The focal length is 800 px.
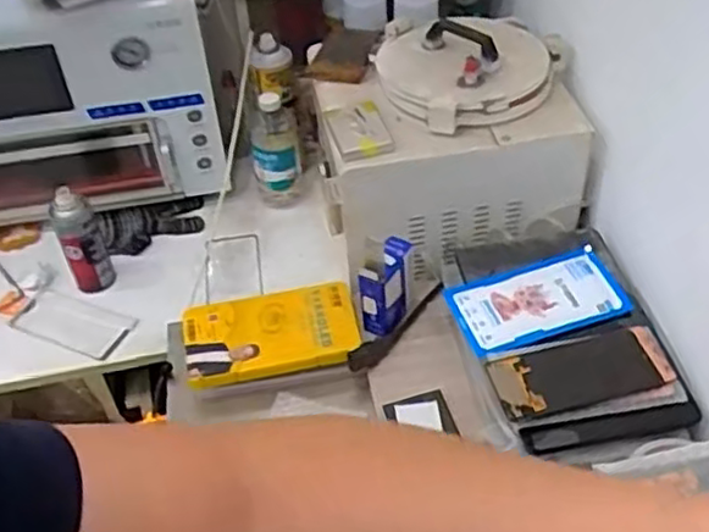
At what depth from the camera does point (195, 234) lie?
1127mm

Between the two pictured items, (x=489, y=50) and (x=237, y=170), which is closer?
(x=489, y=50)

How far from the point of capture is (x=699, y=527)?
0.943 feet

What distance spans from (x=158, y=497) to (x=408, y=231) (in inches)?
25.83

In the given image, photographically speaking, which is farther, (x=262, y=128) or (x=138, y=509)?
(x=262, y=128)

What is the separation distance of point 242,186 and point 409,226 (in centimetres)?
39.8

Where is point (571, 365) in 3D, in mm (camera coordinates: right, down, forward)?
(214, 98, 780)

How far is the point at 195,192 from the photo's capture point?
3.785ft

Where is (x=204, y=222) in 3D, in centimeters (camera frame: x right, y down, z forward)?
(-21.2, -6.1, 113.4)

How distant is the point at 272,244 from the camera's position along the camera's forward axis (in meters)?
1.126

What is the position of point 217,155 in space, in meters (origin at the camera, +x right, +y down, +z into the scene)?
(-0.193, -0.156, 1.136)

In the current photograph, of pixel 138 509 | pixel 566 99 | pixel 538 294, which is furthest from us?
pixel 566 99

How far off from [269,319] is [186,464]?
0.582 m

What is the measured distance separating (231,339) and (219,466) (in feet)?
1.901

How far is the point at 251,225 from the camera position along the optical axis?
1141 millimetres

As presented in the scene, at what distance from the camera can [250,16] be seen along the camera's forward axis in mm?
1211

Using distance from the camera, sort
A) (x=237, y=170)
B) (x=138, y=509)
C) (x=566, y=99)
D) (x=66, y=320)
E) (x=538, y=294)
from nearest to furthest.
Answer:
1. (x=138, y=509)
2. (x=538, y=294)
3. (x=566, y=99)
4. (x=66, y=320)
5. (x=237, y=170)

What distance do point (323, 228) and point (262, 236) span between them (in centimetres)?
8.8

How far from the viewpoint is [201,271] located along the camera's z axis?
106.9 centimetres

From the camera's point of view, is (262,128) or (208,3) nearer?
(262,128)

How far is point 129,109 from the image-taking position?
1.043 metres

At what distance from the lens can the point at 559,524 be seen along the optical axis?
30.3cm

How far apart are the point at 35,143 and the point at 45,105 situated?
6.5 cm
